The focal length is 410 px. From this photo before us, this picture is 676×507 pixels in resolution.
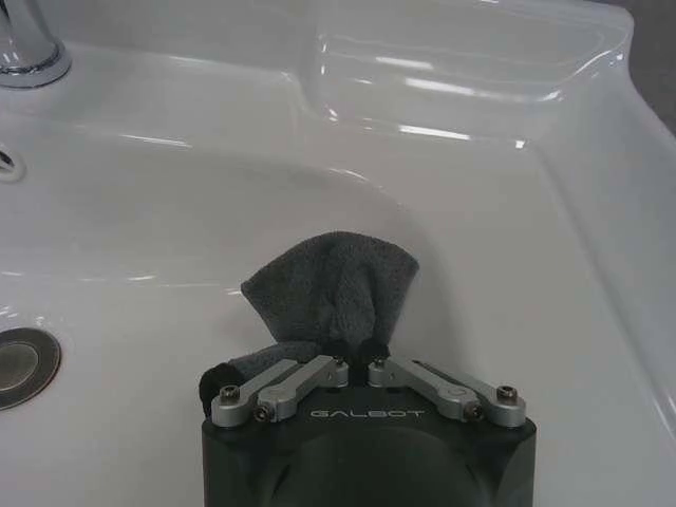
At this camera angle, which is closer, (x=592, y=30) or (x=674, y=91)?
(x=592, y=30)

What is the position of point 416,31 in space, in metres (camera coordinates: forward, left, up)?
(0.278, -0.057, 0.153)

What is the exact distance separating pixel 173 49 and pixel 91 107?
75 millimetres

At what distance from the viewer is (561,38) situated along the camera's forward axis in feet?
0.928

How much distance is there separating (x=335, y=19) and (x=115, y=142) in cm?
16.3

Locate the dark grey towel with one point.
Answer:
(330, 289)

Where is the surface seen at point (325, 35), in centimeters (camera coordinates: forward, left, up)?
(27.9, 0.4, 15.0)

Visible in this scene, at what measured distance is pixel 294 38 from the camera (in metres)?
0.284

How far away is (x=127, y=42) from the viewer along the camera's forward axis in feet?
0.937

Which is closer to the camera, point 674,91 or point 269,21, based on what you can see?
point 269,21

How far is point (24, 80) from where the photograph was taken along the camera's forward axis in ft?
0.838

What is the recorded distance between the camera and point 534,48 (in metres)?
0.287

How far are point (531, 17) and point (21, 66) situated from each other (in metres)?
0.335

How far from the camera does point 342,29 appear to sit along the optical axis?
278mm

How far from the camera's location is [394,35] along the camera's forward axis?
0.918 ft

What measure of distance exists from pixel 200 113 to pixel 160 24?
7.5cm

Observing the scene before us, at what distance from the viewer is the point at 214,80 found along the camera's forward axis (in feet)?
0.940
